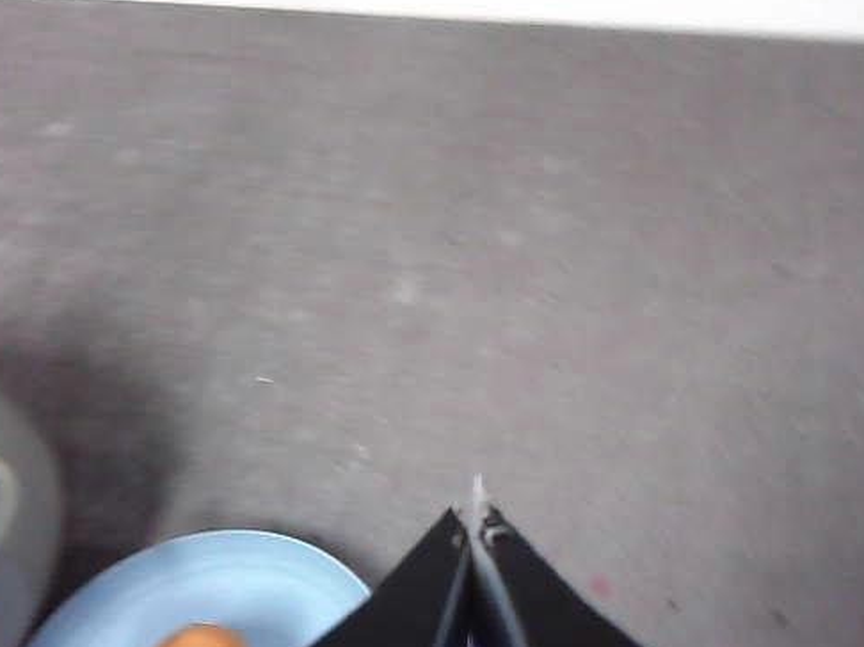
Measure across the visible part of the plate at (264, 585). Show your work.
Actual size ~ 16.0 cm
Edges: (40, 628), (365, 586)
Apparent size = sqrt((365 - 40)**2 + (628 - 586)**2) = 328 px
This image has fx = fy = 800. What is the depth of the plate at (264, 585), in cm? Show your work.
Depth = focal length * actual size / apparent size = 800 * 16.0 / 328 = 39.0 cm
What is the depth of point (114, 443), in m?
0.490
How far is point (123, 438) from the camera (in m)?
0.491
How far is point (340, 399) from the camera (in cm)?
49.9
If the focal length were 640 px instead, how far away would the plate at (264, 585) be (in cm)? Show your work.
Depth = focal length * actual size / apparent size = 640 * 16.0 / 328 = 31.2 cm
